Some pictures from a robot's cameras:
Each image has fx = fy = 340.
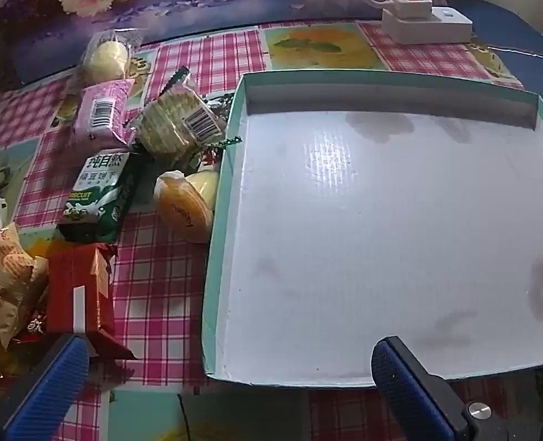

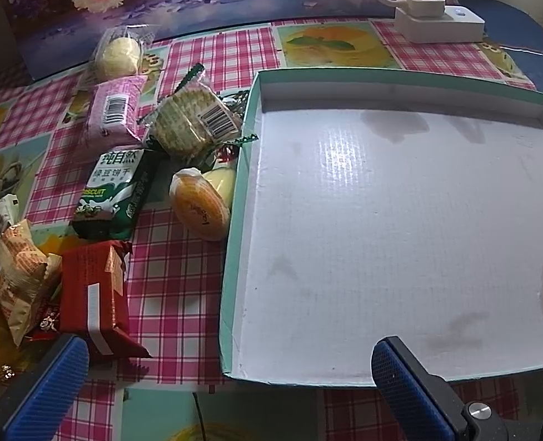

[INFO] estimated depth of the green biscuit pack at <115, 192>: 216 millimeters
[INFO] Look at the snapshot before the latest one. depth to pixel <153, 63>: 348 millimeters
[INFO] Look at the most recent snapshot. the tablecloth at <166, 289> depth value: 205 millimeters
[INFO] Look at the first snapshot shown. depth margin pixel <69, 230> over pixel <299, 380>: 45 millimeters
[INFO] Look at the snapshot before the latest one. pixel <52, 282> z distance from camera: 182 millimeters
